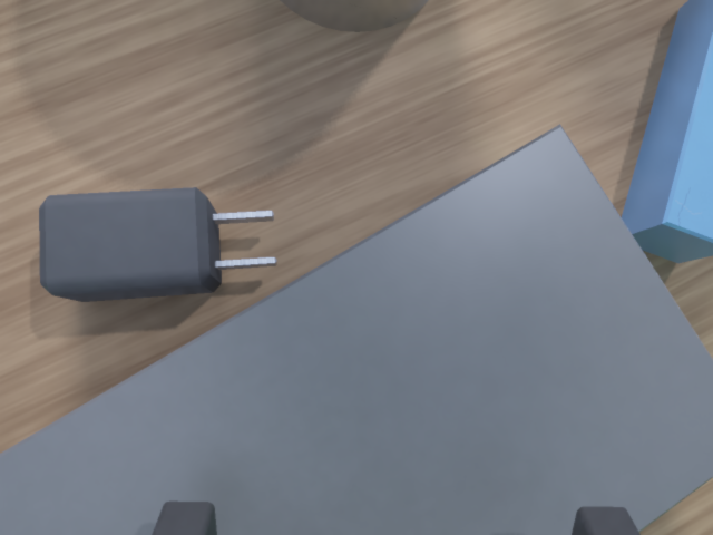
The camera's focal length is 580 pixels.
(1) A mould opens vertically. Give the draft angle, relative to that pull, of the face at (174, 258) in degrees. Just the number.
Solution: 90
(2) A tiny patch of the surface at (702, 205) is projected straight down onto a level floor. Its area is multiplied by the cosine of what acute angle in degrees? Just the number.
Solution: 0
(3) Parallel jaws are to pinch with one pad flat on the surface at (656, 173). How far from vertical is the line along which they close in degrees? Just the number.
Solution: 90
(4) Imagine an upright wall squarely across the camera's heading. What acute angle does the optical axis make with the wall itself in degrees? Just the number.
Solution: 10
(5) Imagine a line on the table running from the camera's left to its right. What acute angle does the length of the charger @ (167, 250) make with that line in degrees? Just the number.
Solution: 5
